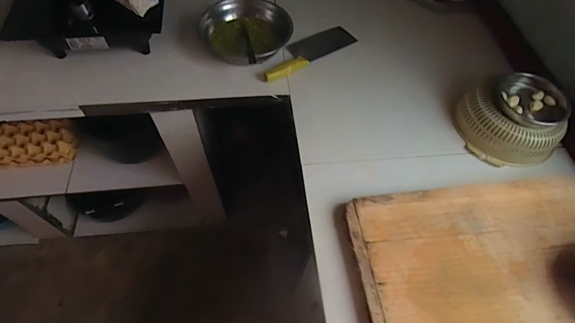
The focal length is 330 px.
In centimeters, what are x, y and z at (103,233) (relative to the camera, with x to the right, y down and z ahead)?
(-74.5, 29.1, 135.5)

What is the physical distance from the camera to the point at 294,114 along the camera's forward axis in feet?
2.419

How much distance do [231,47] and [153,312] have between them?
108.5 cm

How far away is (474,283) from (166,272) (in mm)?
1161

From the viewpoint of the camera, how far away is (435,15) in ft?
3.341

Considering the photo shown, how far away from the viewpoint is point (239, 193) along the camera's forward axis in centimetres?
135.7

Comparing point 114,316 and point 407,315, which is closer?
point 407,315

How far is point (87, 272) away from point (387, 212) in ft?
4.243

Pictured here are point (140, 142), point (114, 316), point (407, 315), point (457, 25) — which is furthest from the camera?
point (114, 316)

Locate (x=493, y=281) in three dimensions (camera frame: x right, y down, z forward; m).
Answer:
(0.338, 0.196, 0.547)

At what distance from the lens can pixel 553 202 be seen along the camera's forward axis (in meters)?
0.634

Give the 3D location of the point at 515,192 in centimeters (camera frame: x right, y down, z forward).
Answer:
(43.6, 6.0, 63.9)

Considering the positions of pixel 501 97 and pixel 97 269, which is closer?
pixel 501 97

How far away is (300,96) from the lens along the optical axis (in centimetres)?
76.5

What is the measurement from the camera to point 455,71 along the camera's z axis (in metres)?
1.028

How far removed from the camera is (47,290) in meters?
1.351

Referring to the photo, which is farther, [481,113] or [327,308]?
[481,113]

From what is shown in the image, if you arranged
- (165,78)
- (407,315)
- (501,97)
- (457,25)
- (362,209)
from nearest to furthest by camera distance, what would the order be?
(407,315), (362,209), (501,97), (165,78), (457,25)

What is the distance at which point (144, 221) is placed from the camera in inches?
54.01

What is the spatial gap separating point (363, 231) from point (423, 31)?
2.573 ft

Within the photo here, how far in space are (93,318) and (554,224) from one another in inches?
60.36

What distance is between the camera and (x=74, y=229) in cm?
134.6

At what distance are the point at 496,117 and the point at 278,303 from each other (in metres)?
1.001
